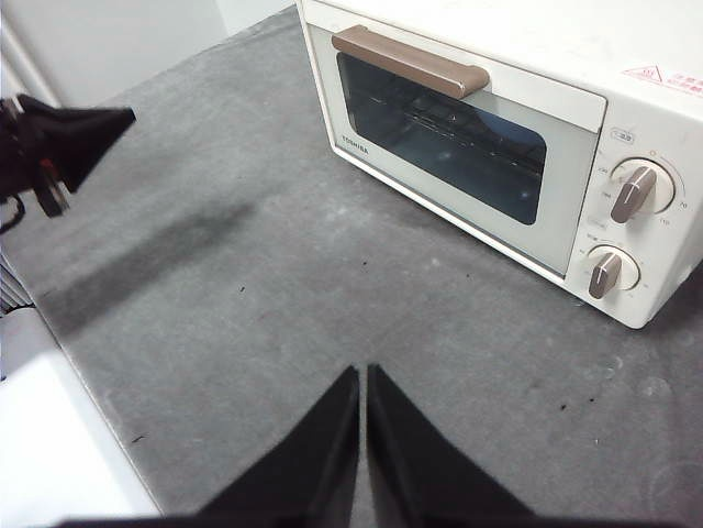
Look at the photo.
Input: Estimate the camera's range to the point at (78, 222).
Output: 0.587 meters
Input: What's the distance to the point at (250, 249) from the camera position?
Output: 0.518 meters
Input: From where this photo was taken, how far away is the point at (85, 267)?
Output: 0.535 meters
